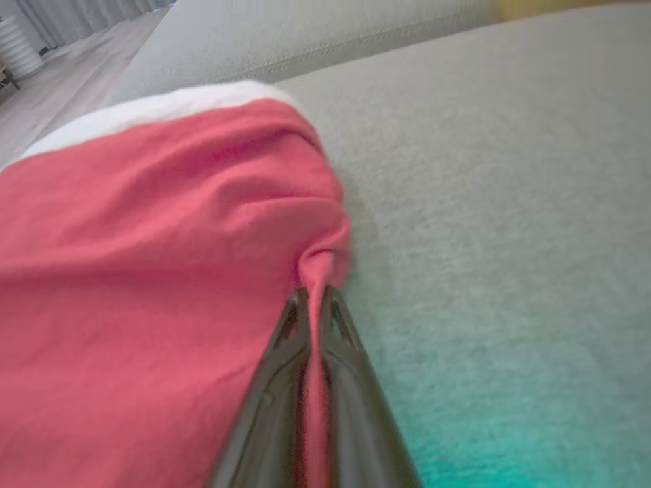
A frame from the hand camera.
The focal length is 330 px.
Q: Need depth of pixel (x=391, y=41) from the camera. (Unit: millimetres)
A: Estimated at 418 mm.
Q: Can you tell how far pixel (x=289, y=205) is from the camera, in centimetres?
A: Pixel (x=289, y=205) sits about 10.4 cm away.
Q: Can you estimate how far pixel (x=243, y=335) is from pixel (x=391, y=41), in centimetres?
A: About 43.2 cm apart.
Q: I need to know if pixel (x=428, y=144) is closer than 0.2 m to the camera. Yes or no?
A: yes
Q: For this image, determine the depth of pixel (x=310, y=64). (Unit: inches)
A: Somewhere near 16.6 in.
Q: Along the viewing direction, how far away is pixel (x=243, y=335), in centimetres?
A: 9.4 cm, roughly.
